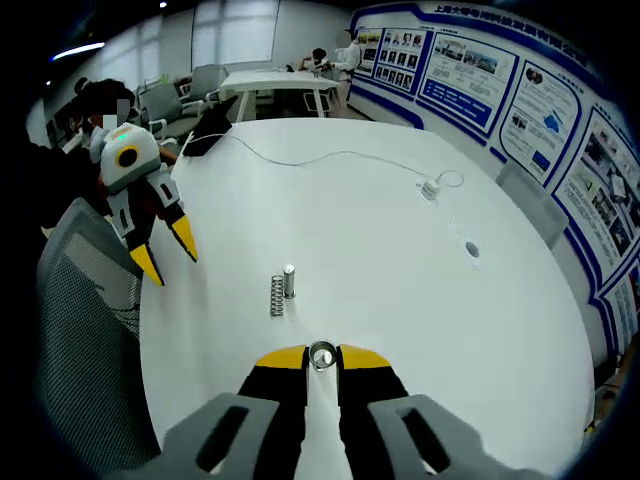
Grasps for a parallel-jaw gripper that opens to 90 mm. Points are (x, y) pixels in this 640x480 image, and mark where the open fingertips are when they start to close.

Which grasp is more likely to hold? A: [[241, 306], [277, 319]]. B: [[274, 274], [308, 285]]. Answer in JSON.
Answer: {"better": "B", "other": "misses"}

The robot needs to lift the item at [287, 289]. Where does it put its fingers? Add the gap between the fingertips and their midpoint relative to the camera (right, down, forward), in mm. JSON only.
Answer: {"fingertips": [[268, 294], [302, 267]], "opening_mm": 53, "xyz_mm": [-44, 38, 238]}

